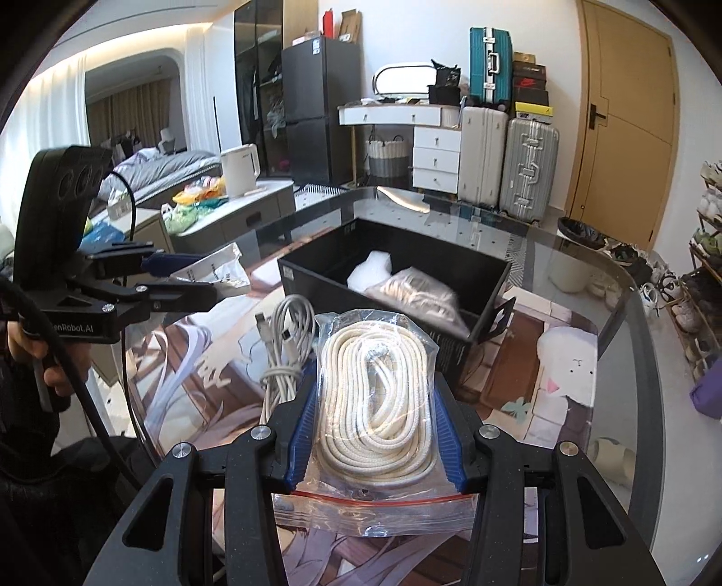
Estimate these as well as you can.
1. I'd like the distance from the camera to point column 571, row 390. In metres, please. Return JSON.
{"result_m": 0.20}
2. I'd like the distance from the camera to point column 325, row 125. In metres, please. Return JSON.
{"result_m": 1.86}
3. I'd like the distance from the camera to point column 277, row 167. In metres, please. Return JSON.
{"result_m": 2.49}
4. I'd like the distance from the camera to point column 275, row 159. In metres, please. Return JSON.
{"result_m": 2.43}
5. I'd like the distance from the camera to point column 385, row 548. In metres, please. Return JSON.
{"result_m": 0.12}
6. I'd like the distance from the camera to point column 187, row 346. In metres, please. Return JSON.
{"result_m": 0.25}
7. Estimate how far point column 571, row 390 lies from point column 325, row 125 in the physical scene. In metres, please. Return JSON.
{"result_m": 2.38}
